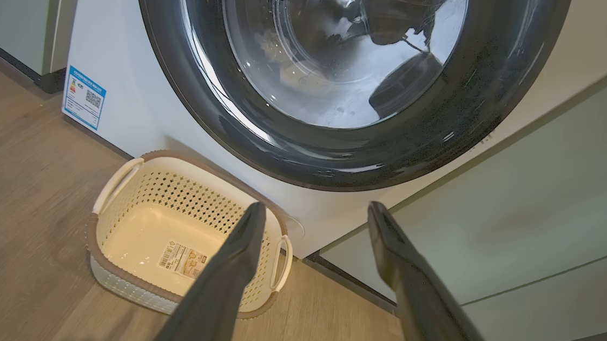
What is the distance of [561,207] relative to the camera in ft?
1.413

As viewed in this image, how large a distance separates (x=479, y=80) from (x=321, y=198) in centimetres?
32.6

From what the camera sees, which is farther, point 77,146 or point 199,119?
point 77,146

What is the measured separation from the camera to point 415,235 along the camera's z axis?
0.543 m

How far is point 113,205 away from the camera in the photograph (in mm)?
415

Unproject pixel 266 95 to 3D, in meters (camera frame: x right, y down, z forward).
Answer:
(-0.059, -0.120, 0.428)

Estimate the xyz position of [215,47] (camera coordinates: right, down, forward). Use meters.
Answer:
(-0.124, -0.173, 0.376)

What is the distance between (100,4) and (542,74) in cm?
60.6

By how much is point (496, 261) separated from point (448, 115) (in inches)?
16.43

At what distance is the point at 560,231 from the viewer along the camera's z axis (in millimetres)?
467

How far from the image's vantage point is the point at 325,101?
0.415 m

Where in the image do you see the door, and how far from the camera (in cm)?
[350, 162], 41.3 cm

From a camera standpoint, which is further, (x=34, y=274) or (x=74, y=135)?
(x=74, y=135)

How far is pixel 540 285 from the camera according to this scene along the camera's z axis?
1.919ft

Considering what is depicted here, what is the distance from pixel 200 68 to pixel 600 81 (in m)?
0.530

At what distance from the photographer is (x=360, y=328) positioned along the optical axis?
71.7 centimetres

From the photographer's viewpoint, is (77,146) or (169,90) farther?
(77,146)

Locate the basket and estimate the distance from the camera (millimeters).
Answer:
[188,192], 544 millimeters

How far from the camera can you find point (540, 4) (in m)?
0.256
